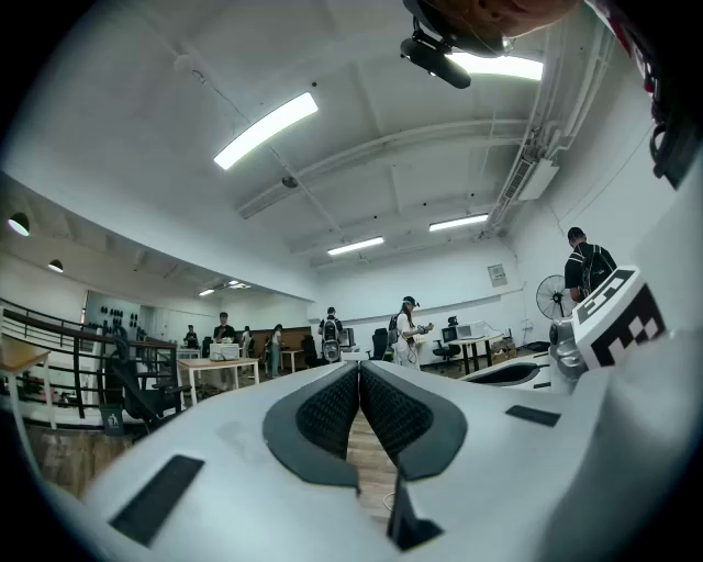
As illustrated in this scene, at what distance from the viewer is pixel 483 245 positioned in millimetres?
3517

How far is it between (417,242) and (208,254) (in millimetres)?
4081

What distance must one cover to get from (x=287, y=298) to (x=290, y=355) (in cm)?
176.2

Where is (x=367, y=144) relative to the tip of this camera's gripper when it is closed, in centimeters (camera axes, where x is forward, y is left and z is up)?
(161.4, -15.8, 174.7)

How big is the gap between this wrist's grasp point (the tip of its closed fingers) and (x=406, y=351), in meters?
2.333

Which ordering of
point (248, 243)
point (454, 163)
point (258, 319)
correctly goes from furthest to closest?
point (258, 319), point (248, 243), point (454, 163)

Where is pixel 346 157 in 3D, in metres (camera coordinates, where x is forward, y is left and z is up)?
(1.971, 0.103, 1.682)

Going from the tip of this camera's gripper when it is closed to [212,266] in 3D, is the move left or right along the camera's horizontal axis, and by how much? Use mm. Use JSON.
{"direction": "left", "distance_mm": 2074}

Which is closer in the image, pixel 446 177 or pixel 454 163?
pixel 454 163

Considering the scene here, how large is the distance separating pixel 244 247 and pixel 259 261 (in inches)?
15.99

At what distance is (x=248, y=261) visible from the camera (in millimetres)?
2650

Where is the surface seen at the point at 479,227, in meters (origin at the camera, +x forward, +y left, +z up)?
(3.258, -2.946, 1.225)

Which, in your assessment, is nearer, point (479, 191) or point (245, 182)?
point (245, 182)

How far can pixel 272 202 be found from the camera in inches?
94.87

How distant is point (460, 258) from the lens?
12.018ft

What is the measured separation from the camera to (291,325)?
15.601ft

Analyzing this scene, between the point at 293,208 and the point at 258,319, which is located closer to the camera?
the point at 293,208

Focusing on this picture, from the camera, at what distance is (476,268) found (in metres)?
3.492

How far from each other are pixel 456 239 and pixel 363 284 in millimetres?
2563

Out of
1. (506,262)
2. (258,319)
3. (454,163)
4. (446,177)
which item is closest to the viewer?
(454,163)

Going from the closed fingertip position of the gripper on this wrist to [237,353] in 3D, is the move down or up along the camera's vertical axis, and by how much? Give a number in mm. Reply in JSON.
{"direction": "down", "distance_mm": 1129}

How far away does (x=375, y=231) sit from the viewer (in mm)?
3453

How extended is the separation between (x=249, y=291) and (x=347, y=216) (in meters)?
4.677

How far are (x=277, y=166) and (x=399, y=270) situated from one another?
3.403 metres

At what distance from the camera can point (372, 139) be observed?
1.748 metres

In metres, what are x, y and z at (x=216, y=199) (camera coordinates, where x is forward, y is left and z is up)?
(2.082, 2.232, 1.314)

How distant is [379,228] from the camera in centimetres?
332.5
